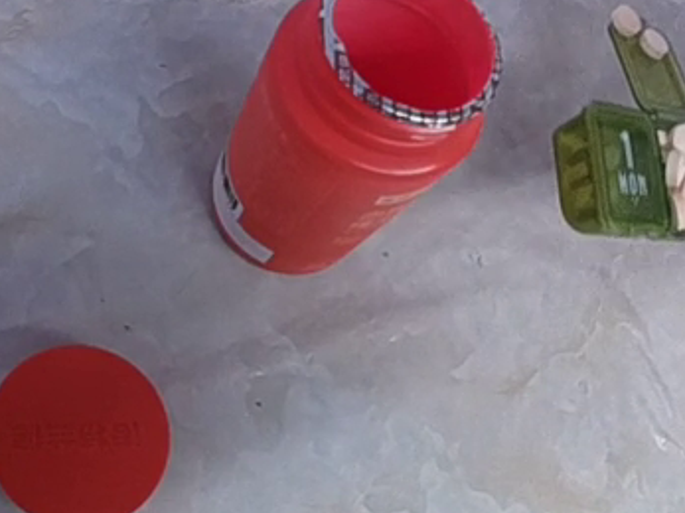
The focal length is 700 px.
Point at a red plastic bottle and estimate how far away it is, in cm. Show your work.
Location: (378, 79)
Opposite edges: (257, 78), (452, 165)
Span in the image = √((452 − 257)² + (165 − 78)²) = 214 px
True span ≈ 4.7 cm
Depth = focal length × true span ÷ span in the image = 700 × 4.7 ÷ 214 = 15.4 cm
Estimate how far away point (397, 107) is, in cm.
13.2
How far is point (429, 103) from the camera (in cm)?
14.1
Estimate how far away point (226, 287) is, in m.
0.22
